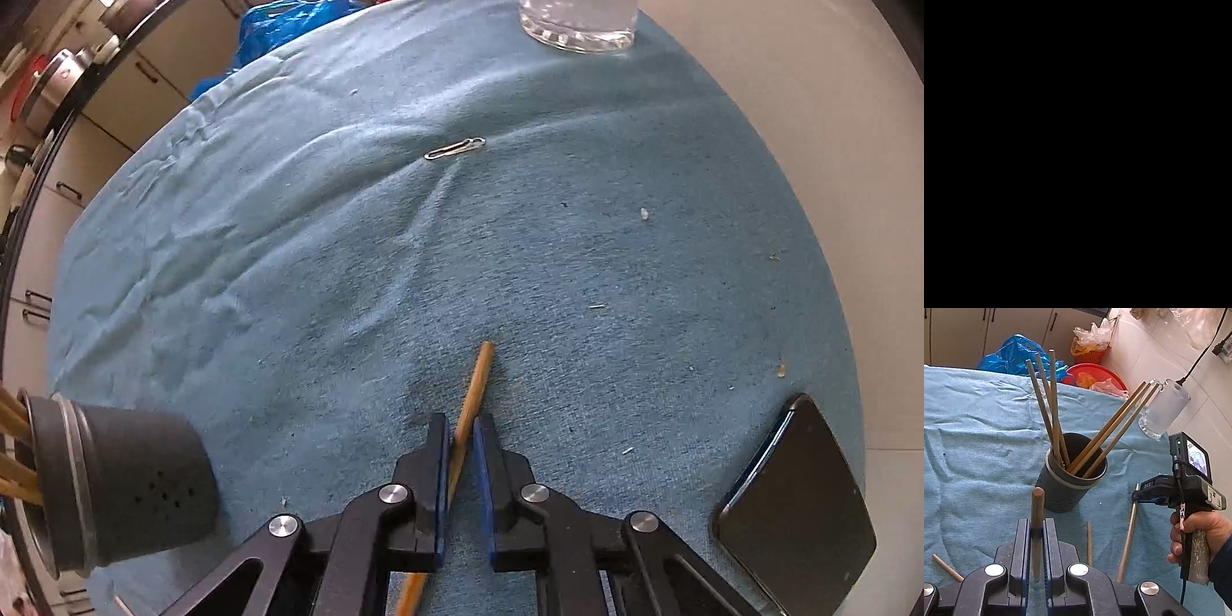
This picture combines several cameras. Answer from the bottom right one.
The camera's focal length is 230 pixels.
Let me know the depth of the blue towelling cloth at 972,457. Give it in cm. Roughly 34.6 centimeters
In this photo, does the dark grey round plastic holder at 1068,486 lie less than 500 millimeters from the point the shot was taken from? Yes
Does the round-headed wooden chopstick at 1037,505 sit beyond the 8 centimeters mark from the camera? Yes
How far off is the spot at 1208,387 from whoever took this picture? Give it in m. Roughly 0.639 meters
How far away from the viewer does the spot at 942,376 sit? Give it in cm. Roughly 43.5 centimeters
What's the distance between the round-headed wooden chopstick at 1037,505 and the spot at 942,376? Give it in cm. Roughly 47.8 centimeters
